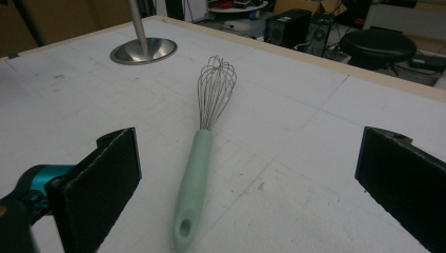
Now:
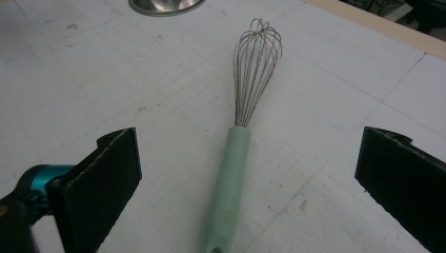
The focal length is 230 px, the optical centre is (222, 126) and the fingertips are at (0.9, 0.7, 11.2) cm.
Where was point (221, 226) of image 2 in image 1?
[188, 201]
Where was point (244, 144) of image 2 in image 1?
[208, 143]
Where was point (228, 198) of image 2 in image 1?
[195, 181]
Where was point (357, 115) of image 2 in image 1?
[300, 119]
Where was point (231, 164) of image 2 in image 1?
[197, 157]
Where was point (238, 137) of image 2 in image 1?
[202, 137]
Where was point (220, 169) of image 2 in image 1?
[188, 162]
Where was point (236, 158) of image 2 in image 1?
[201, 152]
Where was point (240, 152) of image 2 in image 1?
[204, 147]
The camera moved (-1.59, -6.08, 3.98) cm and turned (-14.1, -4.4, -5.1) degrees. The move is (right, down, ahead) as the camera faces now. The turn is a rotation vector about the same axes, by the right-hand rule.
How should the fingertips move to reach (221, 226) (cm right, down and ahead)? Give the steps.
In image 1: (188, 201)
Lens distortion: small
With the camera's turn undone = (188, 201) rotated by (14.1, 4.4, 5.1) degrees = (203, 139)
Parallax in y = 139 - 226 = -87 px
Pixels from centre = 139 - 126 = 13 px
Depth = (focal length × move down - pixels from centre × move ahead) / parallax = (230 × (-6.08) - 13 × 3.98) / (-87) = (-1398.4 - 51.74) / (-87) = -1450.14 / (-87) = 16.7 cm
Right of the camera = (x - centre x) × depth / focal length = (221 - 222) × 16.7 / 230 = -0.1 cm
Down from the camera = (y - centre y) × depth / focal length = (226 - 126) × 16.7 / 230 = 7.3 cm
From the fingertips = (right, down, depth) - fingertips = (-0.1, 7.3, 16.7) - (0.9, 0.7, 11.2) = (-1.0, 6.6, 5.5) cm
Would closing now pinch that exact spot? no
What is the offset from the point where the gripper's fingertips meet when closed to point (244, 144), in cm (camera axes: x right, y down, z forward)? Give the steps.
In image 1: (208, 143)
Lens distortion: small
With the camera's turn undone = (208, 143) rotated by (14.1, 4.4, 5.1) degrees = (227, 85)
Parallax in y = 85 - 144 = -59 px
Pixels from centre = 85 - 126 = -41 px
Depth = (focal length × move down - pixels from centre × move ahead) / parallax = (230 × (-6.08) - (-41) × 3.98) / (-59) = (-1398.4 - (-163.18)) / (-59) = -1235.22 / (-59) = 20.9 cm
Right of the camera = (x - centre x) × depth / focal length = (244 - 222) × 20.9 / 230 = 2.0 cm
Down from the camera = (y - centre y) × depth / focal length = (144 - 126) × 20.9 / 230 = 1.6 cm
From the fingertips = (right, down, depth) - fingertips = (2.0, 1.6, 20.9) - (0.9, 0.7, 11.2) = (1.1, 0.9, 9.7) cm
Would closing now pinch that exact spot? no
